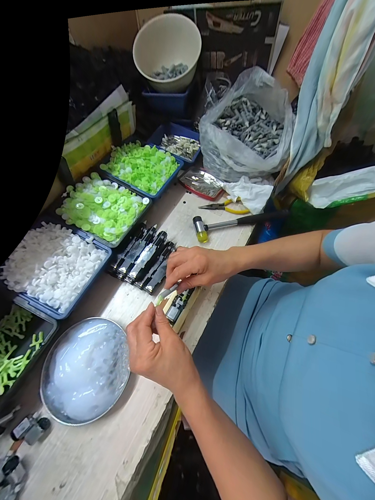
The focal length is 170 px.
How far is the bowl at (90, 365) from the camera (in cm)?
28.6
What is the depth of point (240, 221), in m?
0.400
